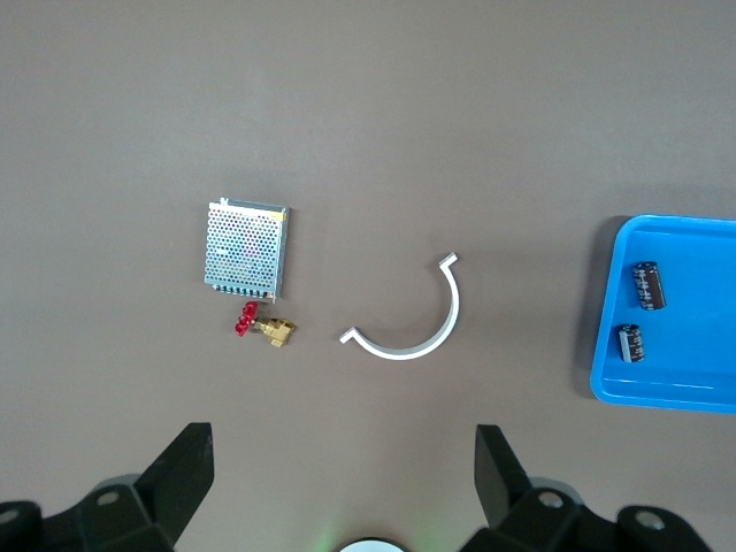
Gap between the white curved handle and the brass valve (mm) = 64
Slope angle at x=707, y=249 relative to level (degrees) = 0
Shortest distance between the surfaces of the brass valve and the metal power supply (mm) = 34
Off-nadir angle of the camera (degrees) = 11
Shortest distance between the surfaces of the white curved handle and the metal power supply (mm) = 104
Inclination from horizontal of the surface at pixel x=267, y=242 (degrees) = 2
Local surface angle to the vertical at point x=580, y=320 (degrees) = 90
